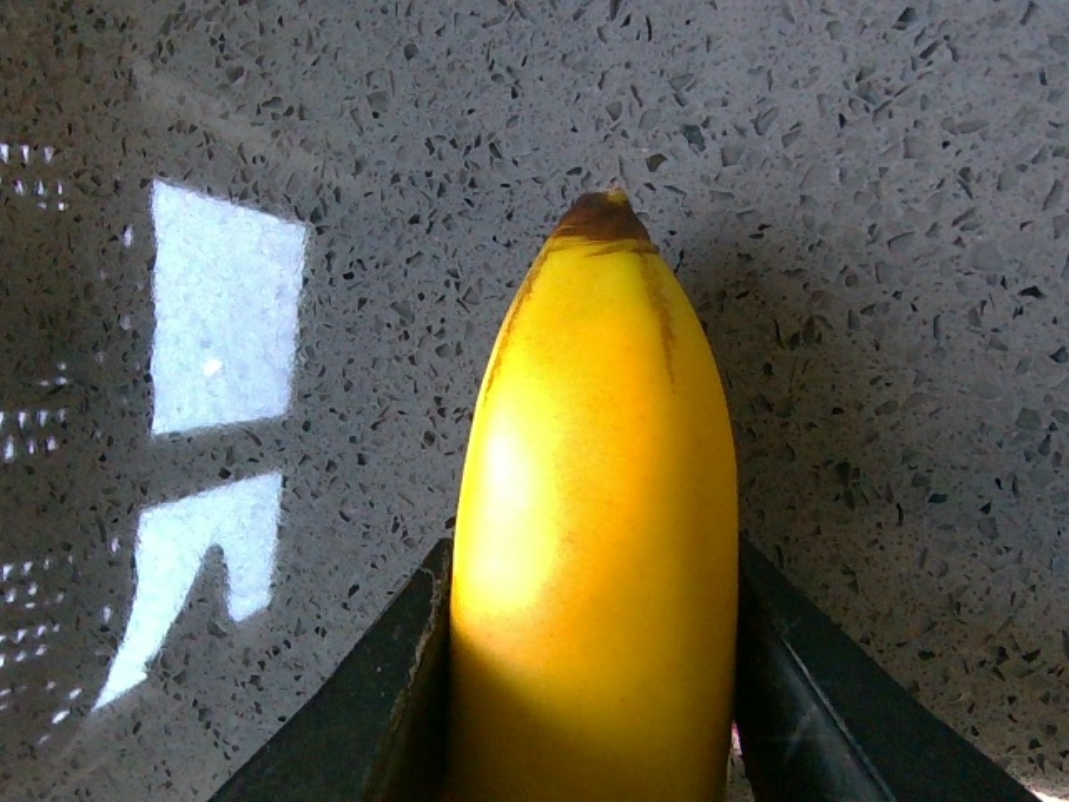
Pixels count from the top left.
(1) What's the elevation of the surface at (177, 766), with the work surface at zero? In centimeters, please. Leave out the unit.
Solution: 0
